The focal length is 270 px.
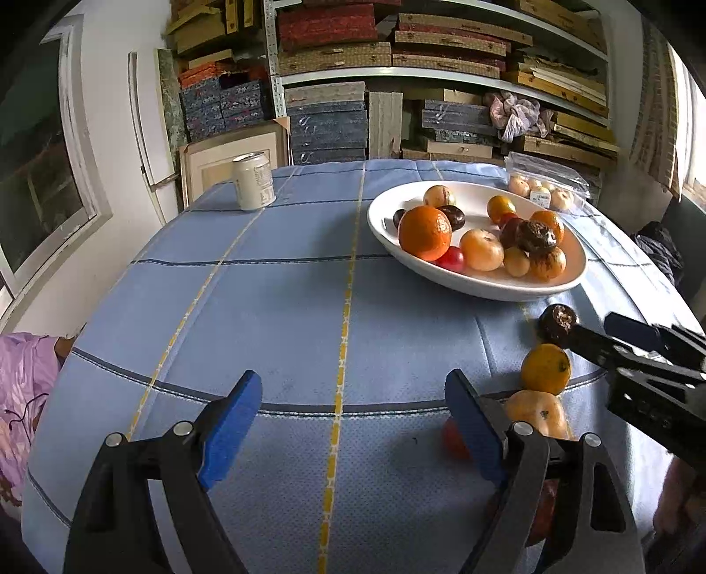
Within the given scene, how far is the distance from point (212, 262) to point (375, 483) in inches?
11.48

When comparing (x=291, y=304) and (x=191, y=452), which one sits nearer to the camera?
(x=191, y=452)

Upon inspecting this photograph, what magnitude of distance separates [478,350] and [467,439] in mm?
114

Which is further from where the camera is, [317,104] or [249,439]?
[317,104]

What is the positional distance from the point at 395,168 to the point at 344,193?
175 mm

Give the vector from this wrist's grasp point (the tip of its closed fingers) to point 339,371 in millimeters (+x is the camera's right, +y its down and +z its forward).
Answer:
(-10, 14, 51)

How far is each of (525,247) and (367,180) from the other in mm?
342

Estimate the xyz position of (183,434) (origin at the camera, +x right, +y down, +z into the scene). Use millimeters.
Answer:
(-53, 42, 65)

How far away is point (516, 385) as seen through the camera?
16.0 cm

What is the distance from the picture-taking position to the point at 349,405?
0.534 feet

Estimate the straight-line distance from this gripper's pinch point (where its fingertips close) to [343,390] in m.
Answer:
0.048

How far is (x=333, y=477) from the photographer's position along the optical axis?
0.421ft

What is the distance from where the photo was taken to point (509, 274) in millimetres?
234

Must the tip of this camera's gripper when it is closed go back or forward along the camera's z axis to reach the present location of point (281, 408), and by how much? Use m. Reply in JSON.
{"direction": "forward", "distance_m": 0.032}

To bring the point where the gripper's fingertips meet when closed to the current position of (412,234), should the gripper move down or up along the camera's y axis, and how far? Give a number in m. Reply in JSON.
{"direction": "up", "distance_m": 0.087}

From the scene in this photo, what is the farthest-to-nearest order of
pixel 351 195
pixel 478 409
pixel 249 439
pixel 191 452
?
pixel 351 195, pixel 249 439, pixel 478 409, pixel 191 452

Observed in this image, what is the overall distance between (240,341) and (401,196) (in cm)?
26.9

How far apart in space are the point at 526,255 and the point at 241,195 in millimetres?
405

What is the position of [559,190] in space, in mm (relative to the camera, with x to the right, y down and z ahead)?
(401, -216, 386)

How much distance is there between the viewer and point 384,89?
3.500 feet

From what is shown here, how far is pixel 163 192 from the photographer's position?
3.708ft

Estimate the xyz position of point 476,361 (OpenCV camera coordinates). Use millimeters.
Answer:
(88, 44, 178)

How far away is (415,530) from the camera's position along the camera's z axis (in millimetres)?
101

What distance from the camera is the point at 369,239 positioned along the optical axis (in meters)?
0.310

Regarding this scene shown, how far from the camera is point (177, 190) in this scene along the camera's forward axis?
4.042 ft

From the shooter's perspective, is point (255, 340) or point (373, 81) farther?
point (373, 81)

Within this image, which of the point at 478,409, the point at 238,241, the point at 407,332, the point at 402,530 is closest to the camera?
the point at 478,409
